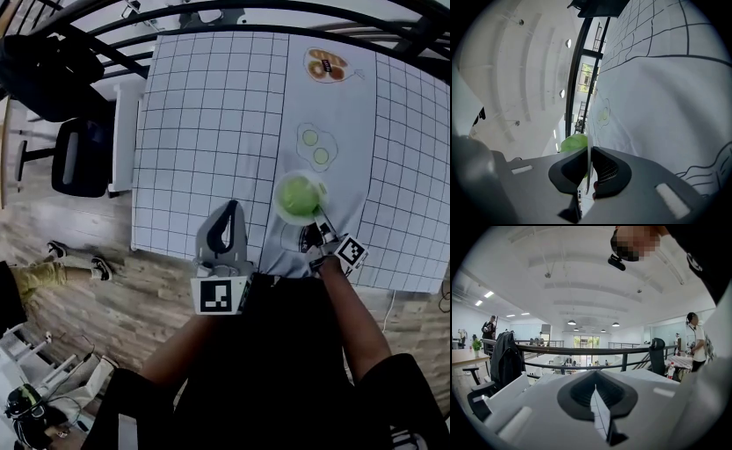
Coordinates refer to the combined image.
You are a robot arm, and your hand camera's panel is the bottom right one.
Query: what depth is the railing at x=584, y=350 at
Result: 2.4 ft
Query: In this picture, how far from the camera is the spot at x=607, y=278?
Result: 7.0 ft
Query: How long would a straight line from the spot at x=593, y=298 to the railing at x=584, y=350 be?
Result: 12.1 ft
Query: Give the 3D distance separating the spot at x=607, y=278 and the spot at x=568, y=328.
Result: 16.3 ft
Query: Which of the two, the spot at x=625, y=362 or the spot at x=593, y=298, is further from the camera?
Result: the spot at x=593, y=298
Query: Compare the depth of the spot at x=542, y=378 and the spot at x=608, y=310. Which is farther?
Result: the spot at x=608, y=310
